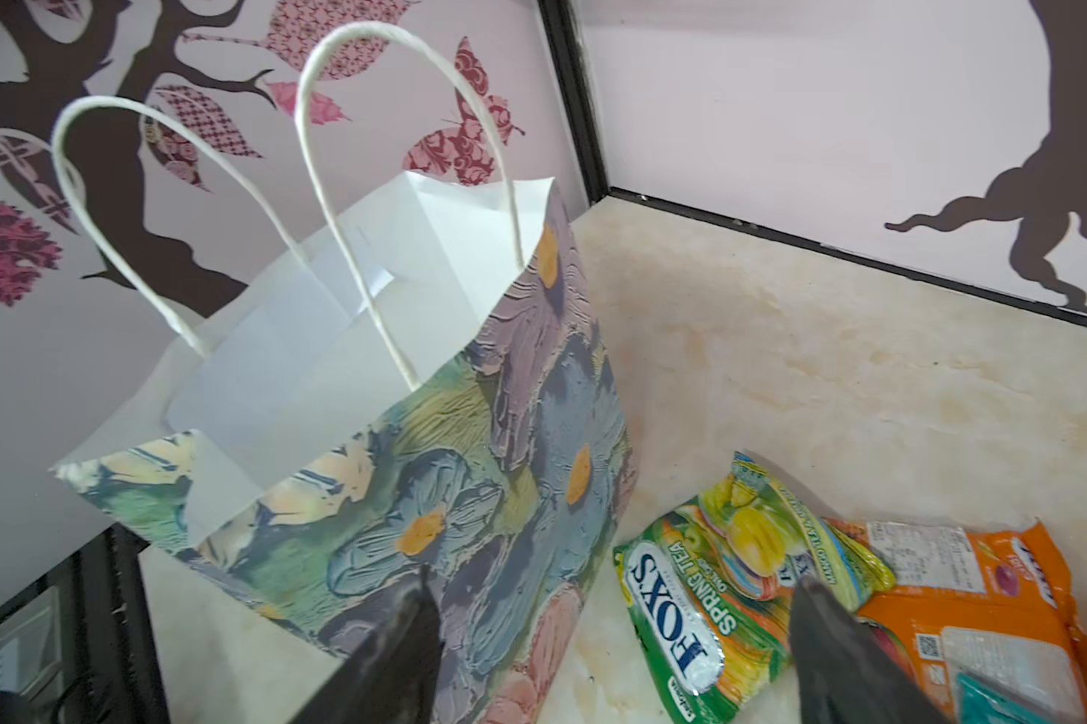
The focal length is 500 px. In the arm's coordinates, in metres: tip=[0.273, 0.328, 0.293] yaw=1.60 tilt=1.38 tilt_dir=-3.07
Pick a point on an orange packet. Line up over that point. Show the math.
Orange packet: at (975, 596)
Spot straight below the gripper: below the picture
Error right in the picture ≈ 0.169 m
Error up in the picture ≈ 0.094 m
Picture right, in the arm's axes = (cos(yaw), sin(yaw)) = (cos(1.60), sin(1.60)) = (-0.029, 1.000)
Picture up, in the arm's axes = (-sin(yaw), cos(yaw)) = (-1.000, -0.029)
Move = error right * picture right + error up * picture up = 0.169 * (-0.029, 1.000) + 0.094 * (-1.000, -0.029) = (-0.099, 0.166) m
Goal = tip + move = (0.273, 0.328) + (-0.099, 0.166) = (0.174, 0.494) m
Distance to move = sqrt((-0.099)^2 + 0.166^2) = 0.193 m
Lined up before the move (within 0.02 m)? 0.193 >= 0.02, so no
